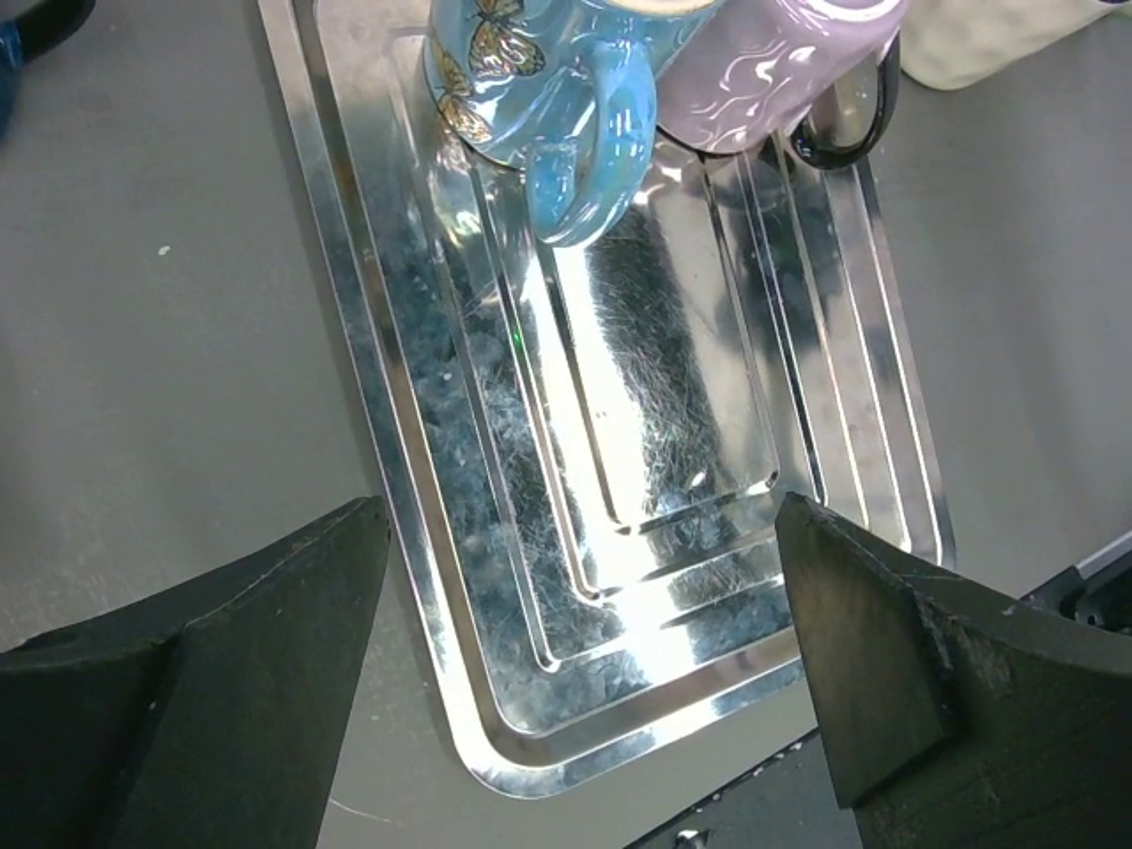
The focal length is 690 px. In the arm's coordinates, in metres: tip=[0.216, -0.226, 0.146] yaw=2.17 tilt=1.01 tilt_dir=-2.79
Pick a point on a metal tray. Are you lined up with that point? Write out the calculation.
Metal tray: pixel (407, 515)
Spot straight below the gripper: (463, 503)
Offset right in the picture ≈ -0.022 m
Offset up in the picture ≈ -0.003 m
Picture right, in the arm's axes = (cos(yaw), sin(yaw)) = (cos(2.17), sin(2.17)) = (-0.564, 0.826)
Picture up, in the arm's axes = (-sin(yaw), cos(yaw)) = (-0.826, -0.564)
Move = offset right × picture right + offset up × picture up = -0.022 × (-0.564, 0.826) + (-0.003) × (-0.826, -0.564) = (0.015, -0.016) m
Target = tip + move = (0.216, -0.226) + (0.015, -0.016) = (0.231, -0.242) m
Distance to move = √(0.015² + (-0.016)²) = 0.022 m
Lined up (within 0.02 m)? 0.022 ≥ 0.02, so no
